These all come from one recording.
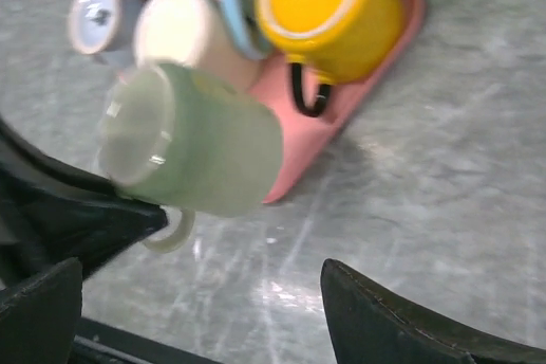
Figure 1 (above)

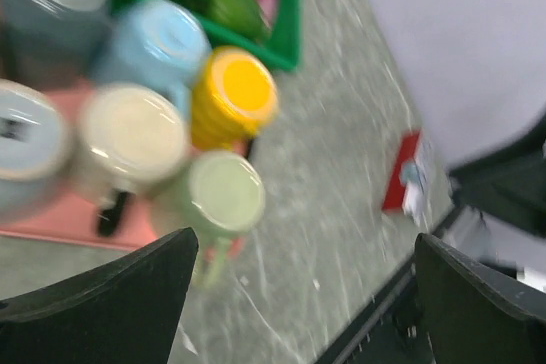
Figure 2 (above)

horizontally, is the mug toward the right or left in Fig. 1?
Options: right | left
left

